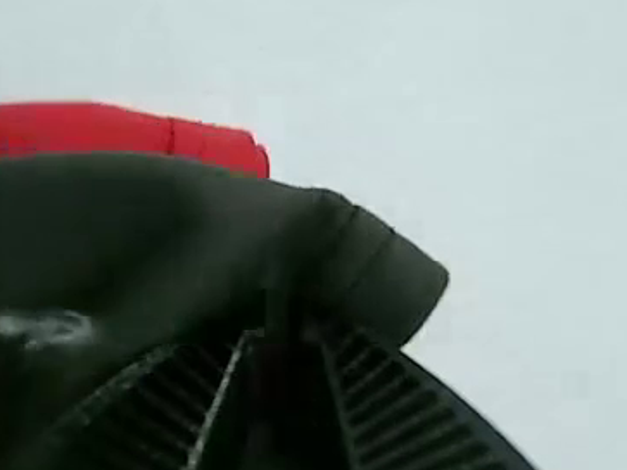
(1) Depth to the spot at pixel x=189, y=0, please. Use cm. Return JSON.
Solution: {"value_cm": 20.0}
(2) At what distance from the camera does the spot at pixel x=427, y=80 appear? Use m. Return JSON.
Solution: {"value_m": 0.213}
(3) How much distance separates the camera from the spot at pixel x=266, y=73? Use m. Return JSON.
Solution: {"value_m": 0.199}
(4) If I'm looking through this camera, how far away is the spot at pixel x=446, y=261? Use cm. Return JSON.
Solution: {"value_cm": 19.5}
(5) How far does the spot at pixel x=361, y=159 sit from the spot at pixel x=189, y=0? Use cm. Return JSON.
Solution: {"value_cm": 6.1}
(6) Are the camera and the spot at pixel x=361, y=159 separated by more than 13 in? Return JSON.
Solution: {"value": false}
